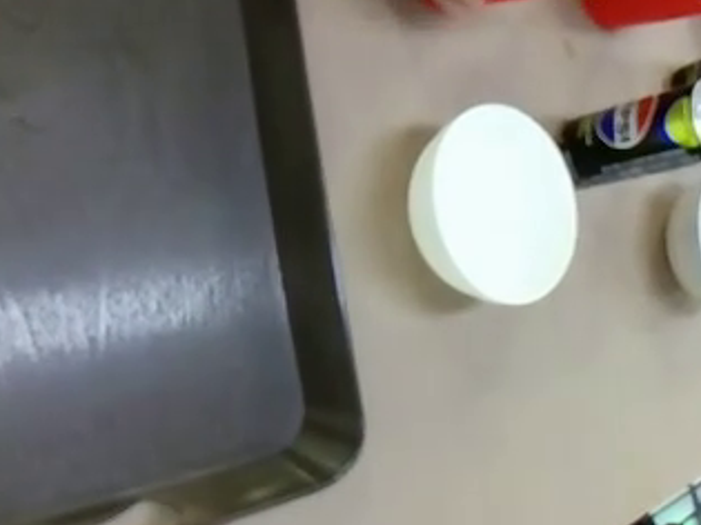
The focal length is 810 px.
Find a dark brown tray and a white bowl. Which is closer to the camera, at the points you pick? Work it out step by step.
Dark brown tray: at (38, 288), depth: about 31.6 cm
White bowl: at (488, 194), depth: about 44.2 cm
Compare the depths: 31.6 < 44.2
Answer: dark brown tray
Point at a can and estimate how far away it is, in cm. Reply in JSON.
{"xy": [666, 132], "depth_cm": 48.8}
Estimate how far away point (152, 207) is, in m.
0.356
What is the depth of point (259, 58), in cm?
39.7
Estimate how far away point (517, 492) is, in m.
0.496
